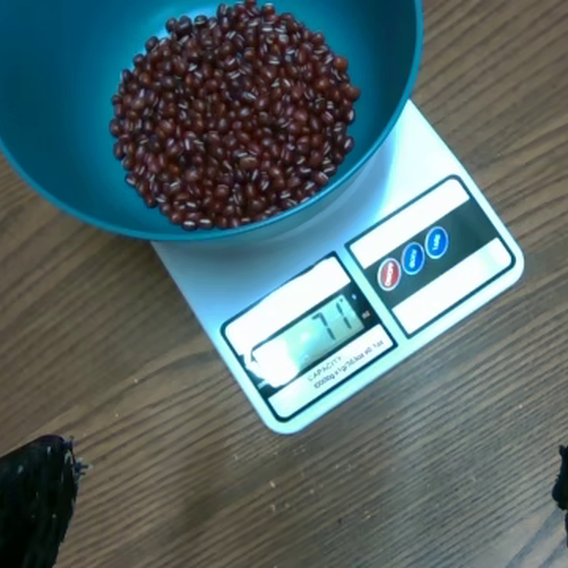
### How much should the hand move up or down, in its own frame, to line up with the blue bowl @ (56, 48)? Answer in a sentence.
The TCP, moving up or down in gripper coordinates to center on the blue bowl @ (56, 48), needs to go 6.8 cm up.

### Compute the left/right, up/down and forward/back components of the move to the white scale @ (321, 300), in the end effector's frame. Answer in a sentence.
In the gripper frame, the offset from the fingertips to the white scale @ (321, 300) is 0.2 cm to the left, 4.4 cm down and 15.0 cm forward.

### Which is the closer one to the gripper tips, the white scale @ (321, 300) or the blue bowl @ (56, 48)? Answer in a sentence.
Between the white scale @ (321, 300) and the blue bowl @ (56, 48), the closer to the fingers is the white scale.

